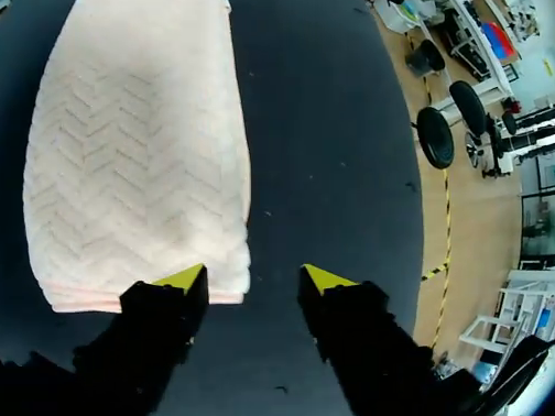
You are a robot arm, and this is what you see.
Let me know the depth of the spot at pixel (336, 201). 214 millimetres
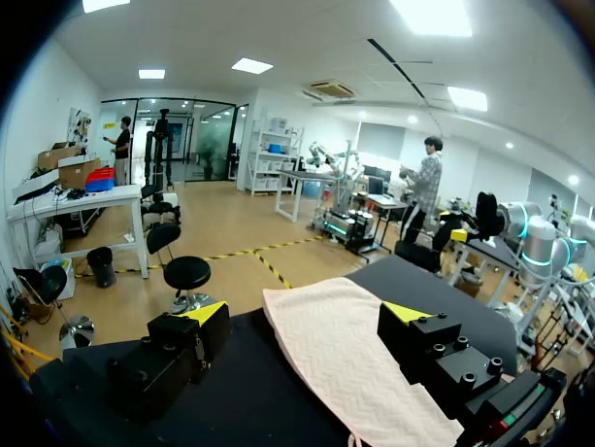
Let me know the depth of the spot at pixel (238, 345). 324 millimetres
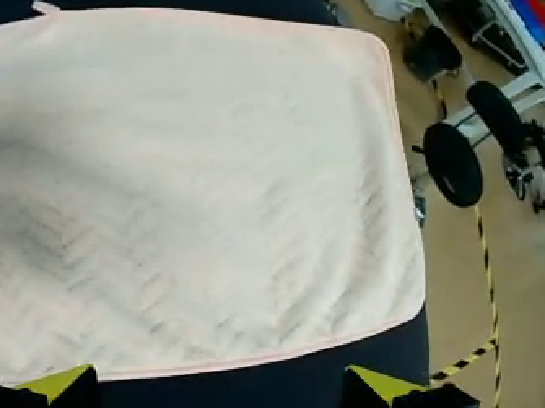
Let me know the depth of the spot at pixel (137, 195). 244 millimetres
